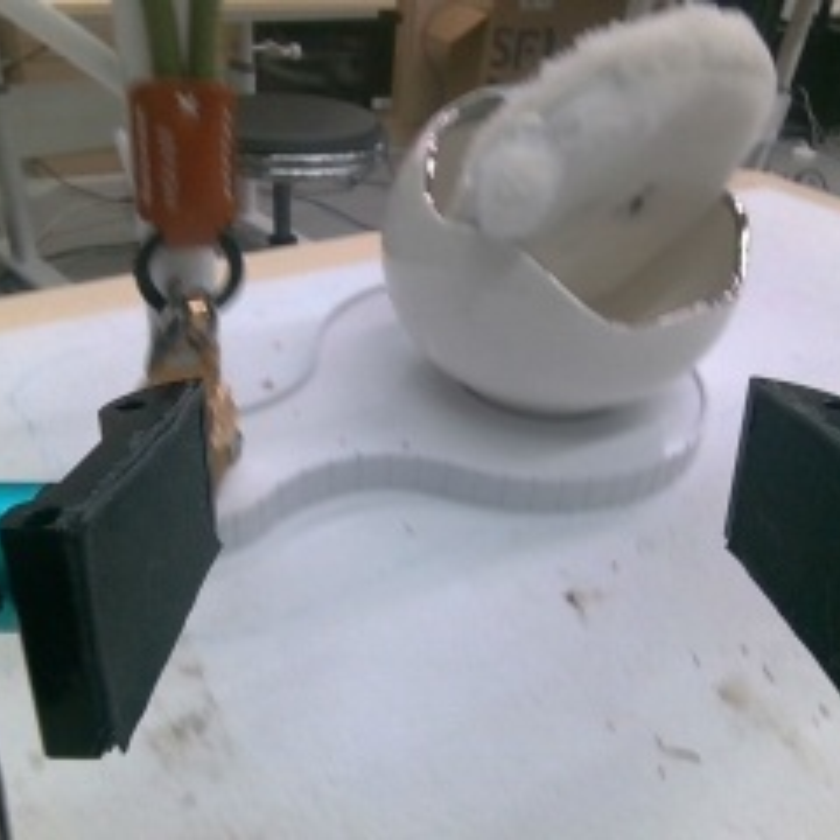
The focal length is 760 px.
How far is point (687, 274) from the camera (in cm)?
30.6
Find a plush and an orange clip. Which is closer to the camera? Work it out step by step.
Plush: at (610, 148), depth ~ 22.0 cm
Orange clip: at (180, 110), depth ~ 17.4 cm
Depths: 17.4 < 22.0
Closer to the camera: orange clip
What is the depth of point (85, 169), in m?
2.286
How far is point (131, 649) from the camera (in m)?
0.078
